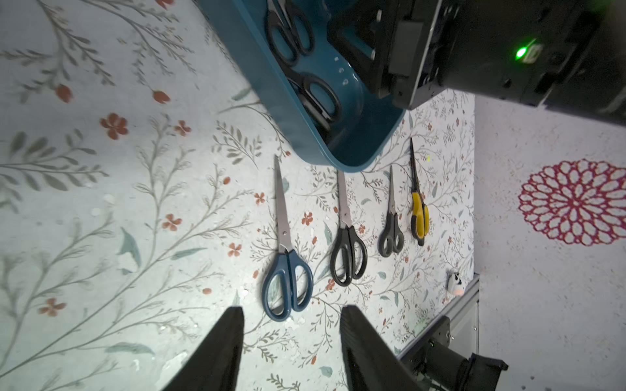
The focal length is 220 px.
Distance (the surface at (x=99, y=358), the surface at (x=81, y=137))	6 inches.
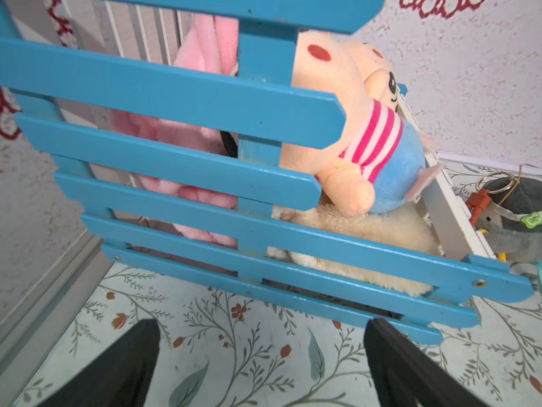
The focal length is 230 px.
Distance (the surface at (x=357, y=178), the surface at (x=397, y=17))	12 inches.
